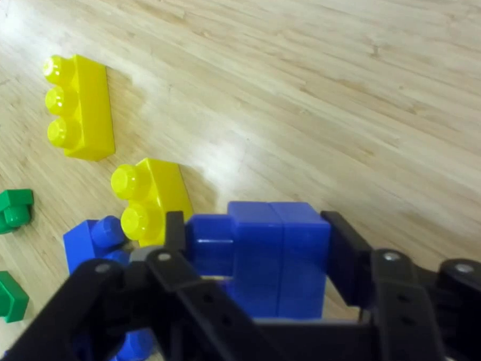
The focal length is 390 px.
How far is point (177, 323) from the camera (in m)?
0.100
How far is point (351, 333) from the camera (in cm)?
9.2
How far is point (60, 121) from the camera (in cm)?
35.2
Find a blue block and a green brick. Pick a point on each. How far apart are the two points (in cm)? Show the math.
Blue block: pixel (258, 223), depth ≈ 14.7 cm
Green brick: pixel (0, 293), depth ≈ 45.4 cm
Offset in the image plane ≈ 26.5 cm
Depth offset = 45.4 - 14.7 = 30.7 cm
Straight-line distance = √(offset in the image plane² + depth offset²) = √(26.5² + 30.7²) = 40.6 cm
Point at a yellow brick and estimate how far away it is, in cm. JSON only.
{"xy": [147, 183], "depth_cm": 29.7}
